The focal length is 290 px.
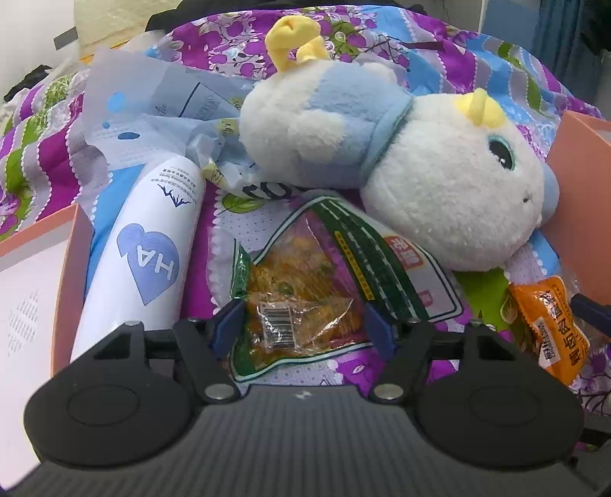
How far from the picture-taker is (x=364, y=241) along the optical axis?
14.8cm

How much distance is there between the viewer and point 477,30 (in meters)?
1.163

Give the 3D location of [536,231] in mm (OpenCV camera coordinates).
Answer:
(219, -9, 205)

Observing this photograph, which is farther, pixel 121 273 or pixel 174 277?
pixel 174 277

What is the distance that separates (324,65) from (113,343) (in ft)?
0.638

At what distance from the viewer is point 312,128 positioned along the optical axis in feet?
0.510

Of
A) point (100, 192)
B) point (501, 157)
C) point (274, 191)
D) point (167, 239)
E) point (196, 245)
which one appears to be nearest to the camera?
point (501, 157)

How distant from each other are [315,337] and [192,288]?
90 millimetres

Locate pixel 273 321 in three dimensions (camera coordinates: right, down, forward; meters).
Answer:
(-0.017, 0.044, 0.150)

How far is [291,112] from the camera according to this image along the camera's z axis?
0.159m

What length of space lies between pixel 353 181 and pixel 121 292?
5.79 inches

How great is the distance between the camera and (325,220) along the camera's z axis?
159 millimetres

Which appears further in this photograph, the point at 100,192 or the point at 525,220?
the point at 100,192

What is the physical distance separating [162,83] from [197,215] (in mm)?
137

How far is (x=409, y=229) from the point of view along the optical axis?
151 millimetres

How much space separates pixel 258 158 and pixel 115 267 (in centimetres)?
11.6

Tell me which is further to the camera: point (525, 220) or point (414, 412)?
point (525, 220)

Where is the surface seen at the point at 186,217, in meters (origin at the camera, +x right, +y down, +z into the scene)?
(-0.080, -0.016, 0.180)

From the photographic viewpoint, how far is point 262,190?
230mm

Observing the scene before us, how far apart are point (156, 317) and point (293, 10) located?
0.482 metres

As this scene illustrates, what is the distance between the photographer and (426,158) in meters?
0.135

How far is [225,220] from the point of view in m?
0.220

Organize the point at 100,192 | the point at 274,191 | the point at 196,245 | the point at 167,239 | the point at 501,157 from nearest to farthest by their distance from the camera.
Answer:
the point at 501,157 < the point at 167,239 < the point at 196,245 < the point at 274,191 < the point at 100,192
